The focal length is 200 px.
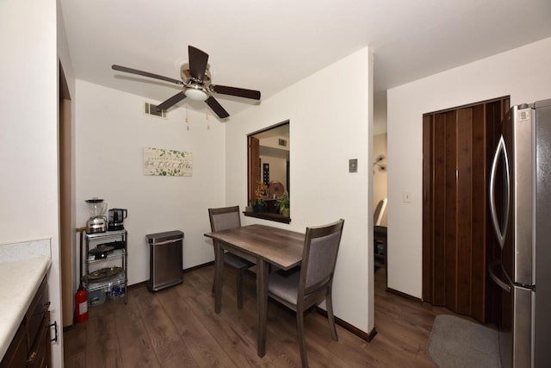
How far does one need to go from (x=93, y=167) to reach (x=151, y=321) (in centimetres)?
184

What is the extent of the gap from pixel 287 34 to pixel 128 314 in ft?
10.1

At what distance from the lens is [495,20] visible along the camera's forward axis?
4.68 ft

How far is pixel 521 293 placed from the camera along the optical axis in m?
1.12

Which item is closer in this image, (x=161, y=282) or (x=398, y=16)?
(x=398, y=16)

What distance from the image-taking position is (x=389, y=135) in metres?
2.48

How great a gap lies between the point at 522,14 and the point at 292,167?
2.06m

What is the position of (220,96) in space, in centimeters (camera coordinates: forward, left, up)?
(270, 74, 118)

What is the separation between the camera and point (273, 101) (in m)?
2.65

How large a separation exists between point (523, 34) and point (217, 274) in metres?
3.38

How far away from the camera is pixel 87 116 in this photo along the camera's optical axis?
7.57 feet

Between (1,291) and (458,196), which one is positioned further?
(458,196)

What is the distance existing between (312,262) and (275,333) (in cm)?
92

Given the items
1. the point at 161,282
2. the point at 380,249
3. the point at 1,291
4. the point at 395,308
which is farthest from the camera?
the point at 380,249

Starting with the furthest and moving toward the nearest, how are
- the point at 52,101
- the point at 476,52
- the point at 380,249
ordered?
the point at 380,249 > the point at 476,52 > the point at 52,101

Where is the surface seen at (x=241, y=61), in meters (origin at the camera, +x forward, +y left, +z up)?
(1.96, 0.34, 1.21)

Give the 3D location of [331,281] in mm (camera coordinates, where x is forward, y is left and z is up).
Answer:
(1737, -493, -851)

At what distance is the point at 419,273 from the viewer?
2244 millimetres

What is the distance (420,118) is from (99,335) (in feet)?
12.7

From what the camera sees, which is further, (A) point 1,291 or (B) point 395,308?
(B) point 395,308

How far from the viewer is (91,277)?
215 cm

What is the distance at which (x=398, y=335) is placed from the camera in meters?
1.75

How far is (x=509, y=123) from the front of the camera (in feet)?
4.02
